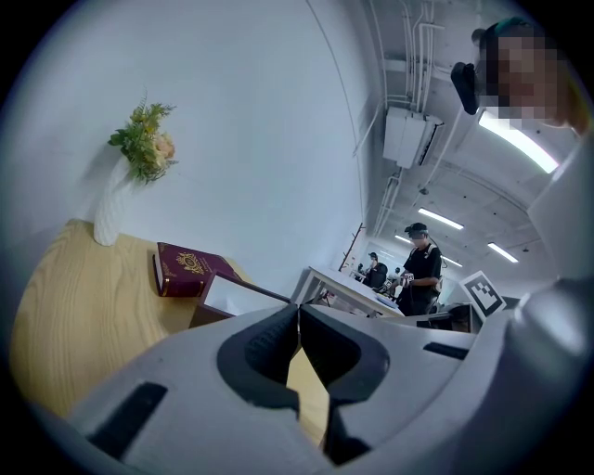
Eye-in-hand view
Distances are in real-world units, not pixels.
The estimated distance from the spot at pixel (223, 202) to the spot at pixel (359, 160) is 175.6 cm.
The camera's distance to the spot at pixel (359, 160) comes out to 157.7 cm.
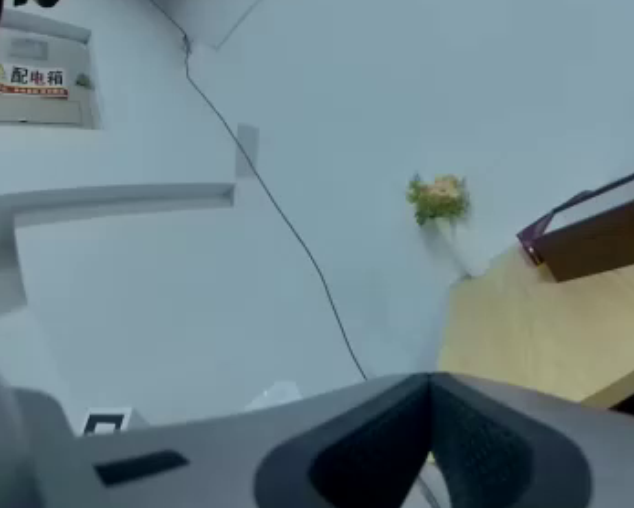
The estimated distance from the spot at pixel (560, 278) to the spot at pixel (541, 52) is 69.4 cm.
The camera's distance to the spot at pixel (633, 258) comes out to 21.4 cm.
